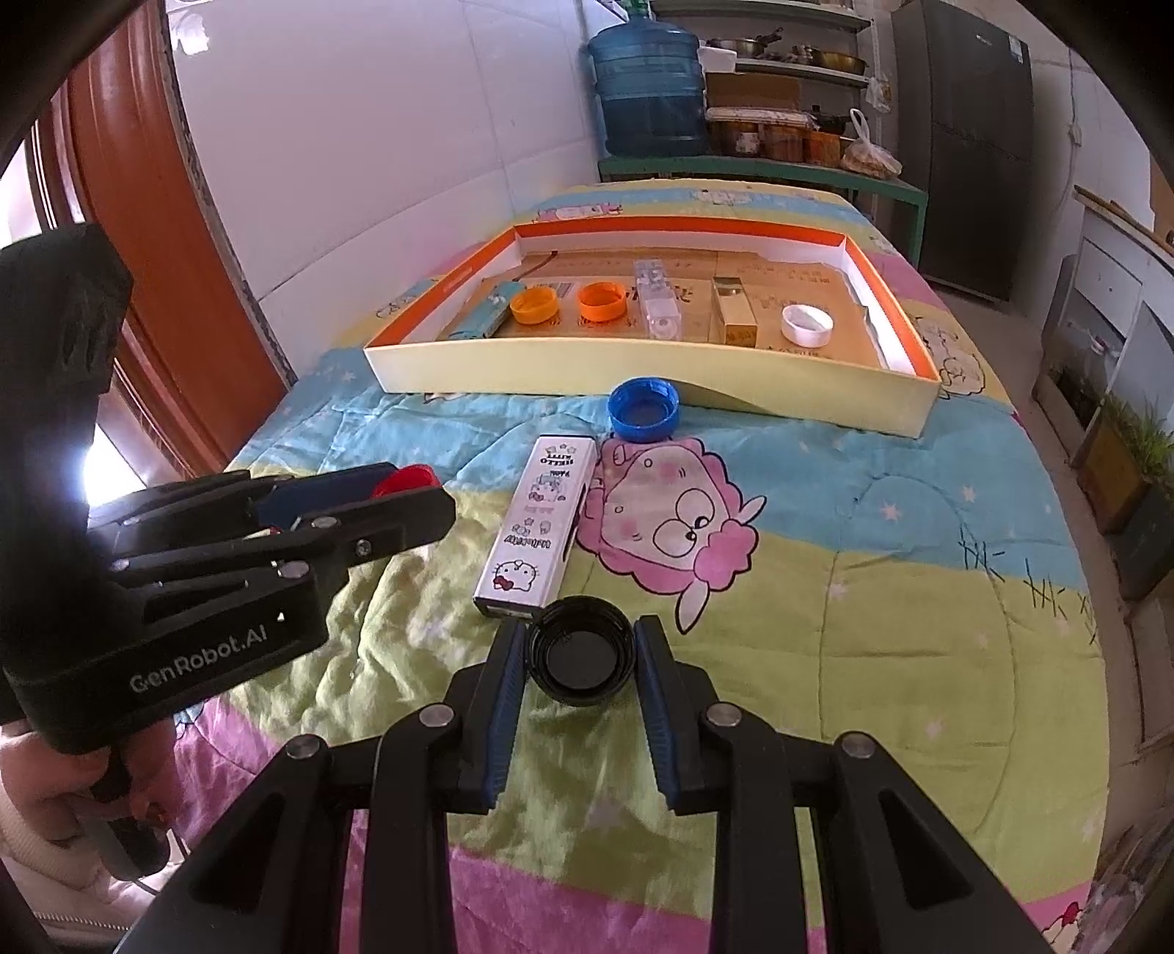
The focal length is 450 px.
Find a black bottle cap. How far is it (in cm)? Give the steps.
Location: (582, 652)
Opposite edges: (581, 596), (581, 707)
Size in the image = 707 - 596 = 111 px
Actual size ≈ 3.0 cm
Distance = focal length * actual size / size in the image = 450 * 3.0 / 111 = 12.2 cm
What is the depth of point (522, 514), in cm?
16.0
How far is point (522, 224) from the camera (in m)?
0.351
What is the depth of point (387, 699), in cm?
13.1
